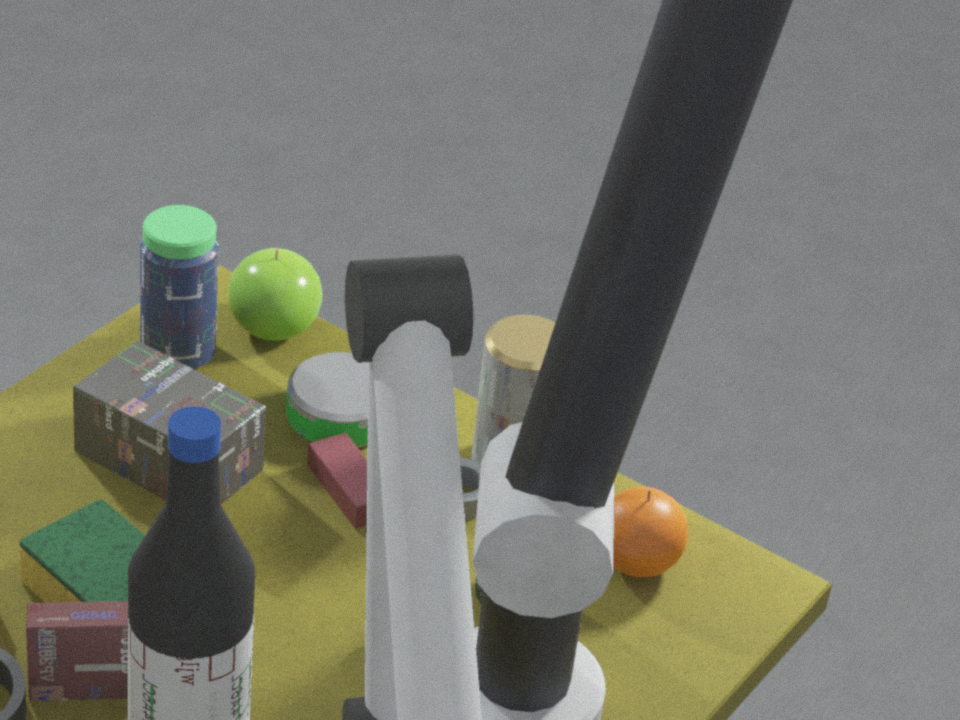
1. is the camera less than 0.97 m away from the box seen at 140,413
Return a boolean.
false
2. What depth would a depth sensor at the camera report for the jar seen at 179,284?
1.75 m
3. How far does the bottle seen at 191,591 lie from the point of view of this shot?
1.33 m
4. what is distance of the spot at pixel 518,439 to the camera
1.40 m
